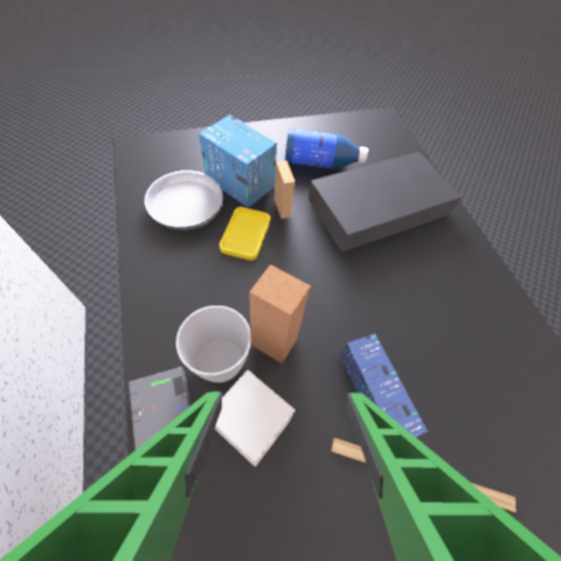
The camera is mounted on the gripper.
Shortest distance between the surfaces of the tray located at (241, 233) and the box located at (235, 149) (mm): 12
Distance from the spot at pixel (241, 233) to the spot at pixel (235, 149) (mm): 136
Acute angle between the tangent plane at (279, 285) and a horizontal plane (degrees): 0
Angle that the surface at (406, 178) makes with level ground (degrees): 0
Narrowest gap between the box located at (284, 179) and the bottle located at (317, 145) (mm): 78
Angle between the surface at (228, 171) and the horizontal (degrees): 90
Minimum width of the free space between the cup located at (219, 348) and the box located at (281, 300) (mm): 5
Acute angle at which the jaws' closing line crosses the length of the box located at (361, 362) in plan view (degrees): 69
